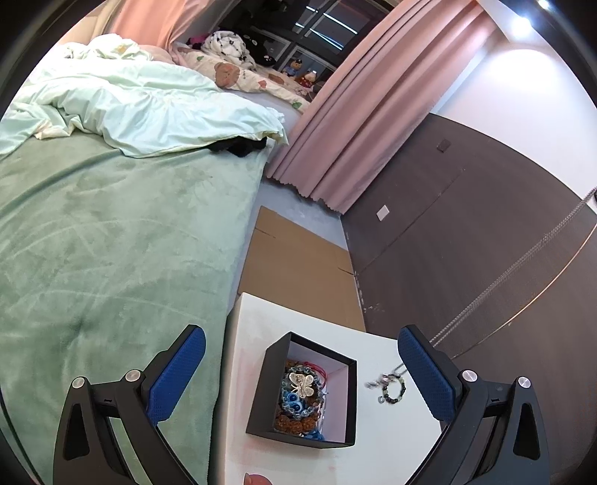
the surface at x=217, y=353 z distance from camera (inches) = 9.7
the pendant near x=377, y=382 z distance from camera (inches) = 13.5
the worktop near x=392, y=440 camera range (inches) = 10.6
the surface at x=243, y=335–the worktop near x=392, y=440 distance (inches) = 11.8
